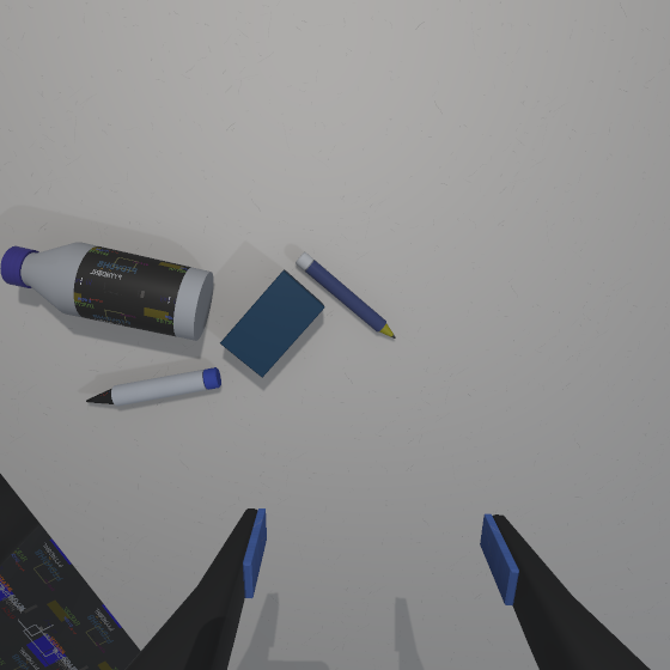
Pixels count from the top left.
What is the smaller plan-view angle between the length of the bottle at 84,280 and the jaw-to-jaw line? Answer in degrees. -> 12 deg.
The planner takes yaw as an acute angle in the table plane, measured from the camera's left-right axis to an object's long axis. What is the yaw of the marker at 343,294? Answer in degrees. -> 40 deg.
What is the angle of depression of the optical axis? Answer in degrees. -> 78 deg.
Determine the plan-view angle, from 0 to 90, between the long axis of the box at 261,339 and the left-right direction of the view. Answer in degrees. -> 48 deg.
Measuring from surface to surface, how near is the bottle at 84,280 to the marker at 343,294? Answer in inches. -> 3 inches.
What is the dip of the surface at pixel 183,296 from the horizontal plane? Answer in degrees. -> 18 deg.
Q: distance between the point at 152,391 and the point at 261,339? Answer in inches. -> 4 inches.
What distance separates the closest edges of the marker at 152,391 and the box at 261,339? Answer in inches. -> 1 inch.
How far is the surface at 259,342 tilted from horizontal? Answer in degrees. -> 0 deg.
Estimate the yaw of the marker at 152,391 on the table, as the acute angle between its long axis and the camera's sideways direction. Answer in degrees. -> 9 deg.
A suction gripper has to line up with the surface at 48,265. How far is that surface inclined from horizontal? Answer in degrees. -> 36 deg.
